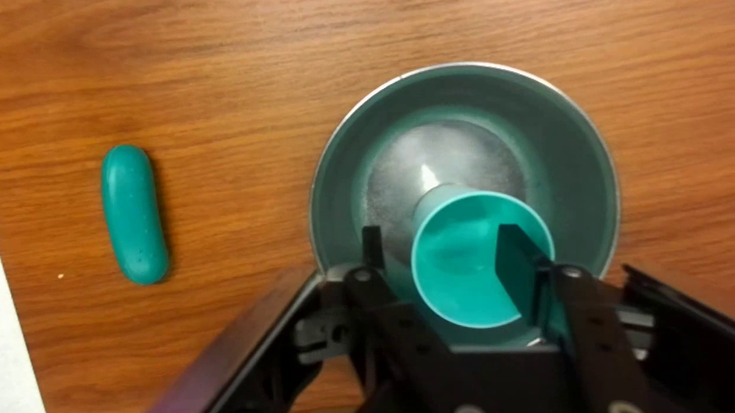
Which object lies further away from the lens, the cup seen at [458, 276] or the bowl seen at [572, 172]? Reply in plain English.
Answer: Probably the cup.
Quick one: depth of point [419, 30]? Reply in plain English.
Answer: 21.2 centimetres.
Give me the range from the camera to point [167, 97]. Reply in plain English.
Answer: 22.5 centimetres from the camera.
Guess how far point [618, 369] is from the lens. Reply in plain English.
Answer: I'd say 8.1 centimetres.
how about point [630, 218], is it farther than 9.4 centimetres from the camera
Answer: Yes.
